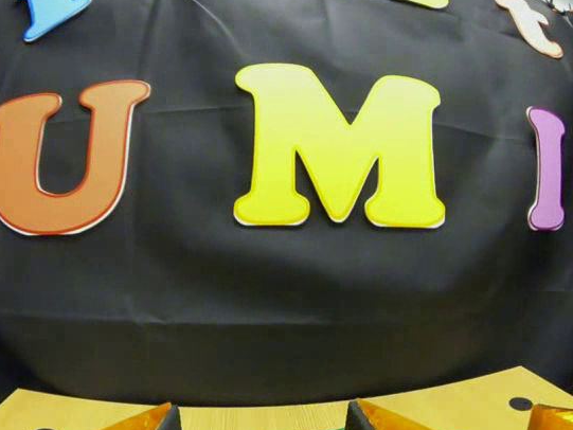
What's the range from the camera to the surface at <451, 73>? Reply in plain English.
Estimated at 0.562 m.
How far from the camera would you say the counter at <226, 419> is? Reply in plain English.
Looks like 0.424 m.
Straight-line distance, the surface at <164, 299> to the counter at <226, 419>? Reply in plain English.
roughly 0.237 m
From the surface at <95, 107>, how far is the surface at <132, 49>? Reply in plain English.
Roughly 0.144 m in a straight line.
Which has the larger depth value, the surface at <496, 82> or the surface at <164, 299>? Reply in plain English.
That would be the surface at <496, 82>.
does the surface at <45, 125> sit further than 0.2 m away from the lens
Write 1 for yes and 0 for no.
1
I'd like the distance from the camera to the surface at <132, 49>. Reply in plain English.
That's 0.494 m.
